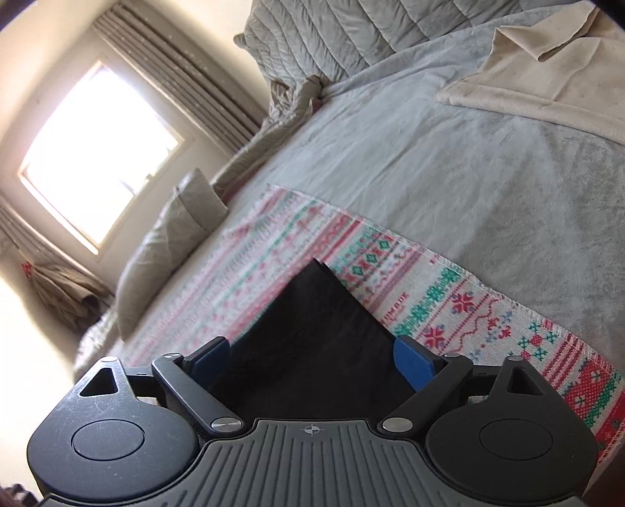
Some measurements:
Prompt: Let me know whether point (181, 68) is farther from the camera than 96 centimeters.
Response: Yes

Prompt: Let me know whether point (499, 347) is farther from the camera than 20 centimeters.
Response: No

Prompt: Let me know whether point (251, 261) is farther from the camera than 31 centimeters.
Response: Yes

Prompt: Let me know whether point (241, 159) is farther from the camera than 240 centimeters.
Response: No

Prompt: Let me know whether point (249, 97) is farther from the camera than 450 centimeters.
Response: No

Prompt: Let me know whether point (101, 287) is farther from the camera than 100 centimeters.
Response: Yes

